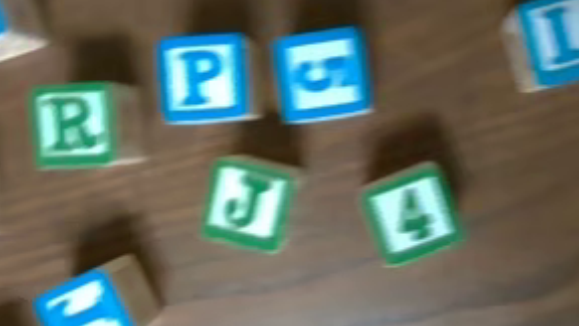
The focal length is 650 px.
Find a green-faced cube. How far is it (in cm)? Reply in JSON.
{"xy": [411, 210], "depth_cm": 23.7}
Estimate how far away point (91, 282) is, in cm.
24.2
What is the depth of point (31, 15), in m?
0.253
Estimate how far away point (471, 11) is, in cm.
25.8
